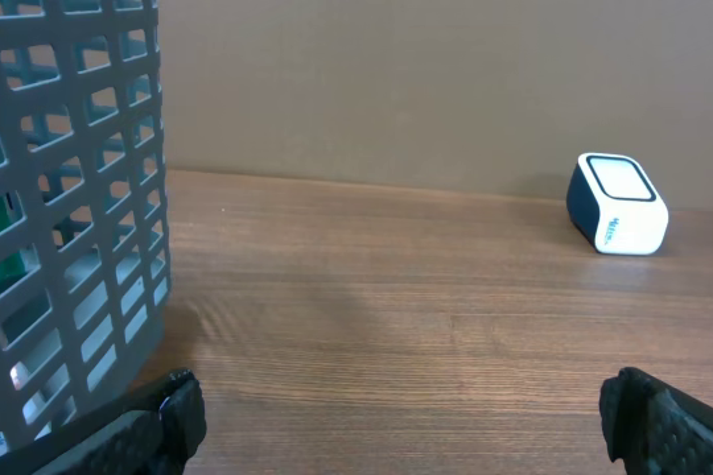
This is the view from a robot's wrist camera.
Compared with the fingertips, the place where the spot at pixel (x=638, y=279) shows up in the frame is higher.
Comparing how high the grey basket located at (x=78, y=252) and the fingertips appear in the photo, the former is higher.
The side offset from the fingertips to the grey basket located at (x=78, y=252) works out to 16 cm to the left.
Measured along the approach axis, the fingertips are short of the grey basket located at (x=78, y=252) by 11 cm.
